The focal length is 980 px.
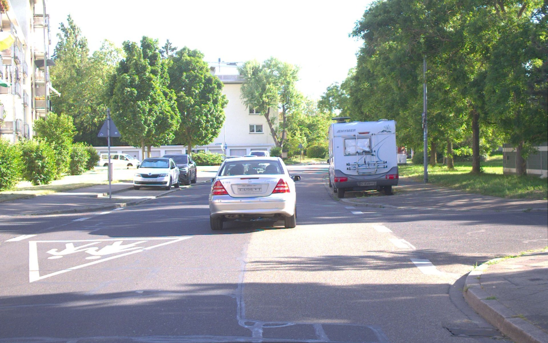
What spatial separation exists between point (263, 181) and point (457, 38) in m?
19.4

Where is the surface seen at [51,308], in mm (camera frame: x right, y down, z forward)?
(-2221, 1406, 9849)

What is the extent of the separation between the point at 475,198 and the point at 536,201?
245cm

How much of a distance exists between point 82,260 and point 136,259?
0.79 m

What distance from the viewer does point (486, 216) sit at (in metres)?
22.2

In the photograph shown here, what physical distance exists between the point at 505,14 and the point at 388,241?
18.2 m

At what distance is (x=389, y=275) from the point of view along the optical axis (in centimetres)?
1258

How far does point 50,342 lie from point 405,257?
23.3 ft

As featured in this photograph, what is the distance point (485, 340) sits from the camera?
340 inches

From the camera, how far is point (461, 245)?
15.8 metres

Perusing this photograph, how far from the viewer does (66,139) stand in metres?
58.0

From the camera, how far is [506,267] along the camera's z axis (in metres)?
12.7

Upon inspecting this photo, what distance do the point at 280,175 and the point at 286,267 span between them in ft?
18.1

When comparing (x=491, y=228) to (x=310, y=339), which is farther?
(x=491, y=228)

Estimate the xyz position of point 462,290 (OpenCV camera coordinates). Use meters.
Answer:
(2.22, 1.42, 11.43)

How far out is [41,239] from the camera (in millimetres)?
18579

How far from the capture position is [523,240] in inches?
652

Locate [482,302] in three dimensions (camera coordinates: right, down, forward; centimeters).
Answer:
(215, 137, 999)

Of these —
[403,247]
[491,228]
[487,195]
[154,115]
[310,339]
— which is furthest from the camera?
[154,115]

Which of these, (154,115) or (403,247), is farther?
(154,115)

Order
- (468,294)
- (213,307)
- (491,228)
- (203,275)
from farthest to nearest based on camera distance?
(491,228) > (203,275) > (468,294) > (213,307)

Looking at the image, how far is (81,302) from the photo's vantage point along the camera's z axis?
10235 mm
